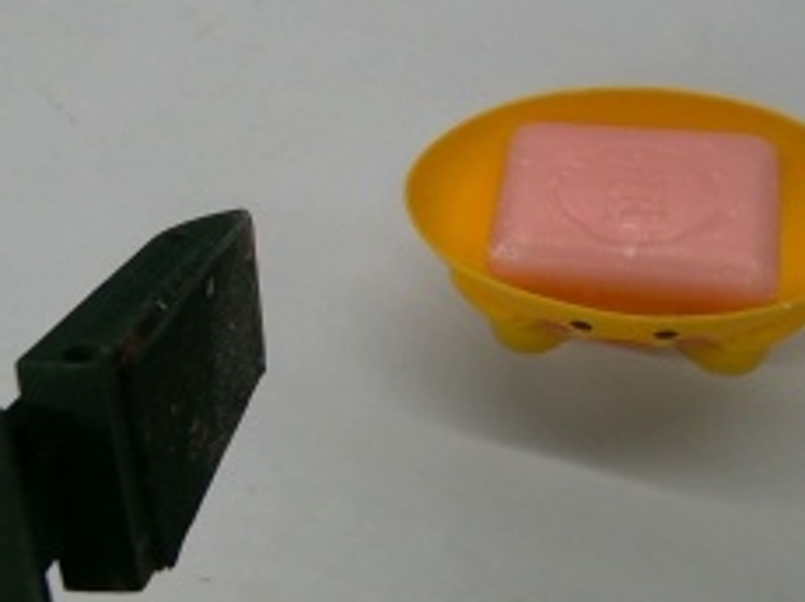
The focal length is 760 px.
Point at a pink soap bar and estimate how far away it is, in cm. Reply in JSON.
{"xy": [638, 208], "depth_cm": 20.3}
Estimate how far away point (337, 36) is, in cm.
34.3
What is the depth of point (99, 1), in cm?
38.5
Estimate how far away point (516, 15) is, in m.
0.333
